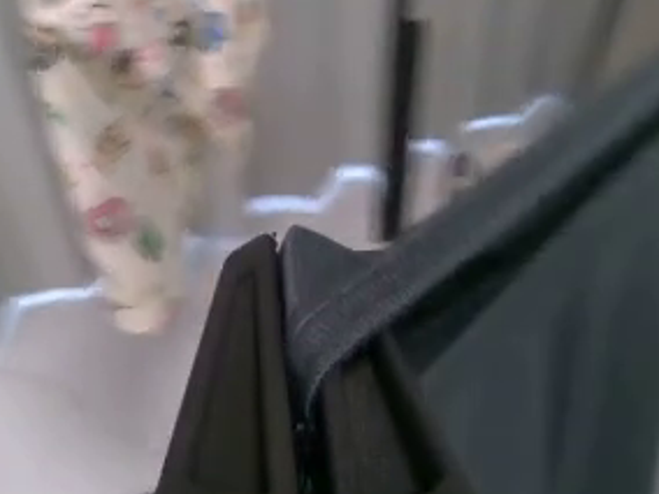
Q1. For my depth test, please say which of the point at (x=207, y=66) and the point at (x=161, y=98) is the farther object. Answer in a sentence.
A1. That would be the point at (x=207, y=66).

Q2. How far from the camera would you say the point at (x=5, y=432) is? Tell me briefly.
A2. Depth: 4.2 ft.

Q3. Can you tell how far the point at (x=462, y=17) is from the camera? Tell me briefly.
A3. Around 5.7 ft.

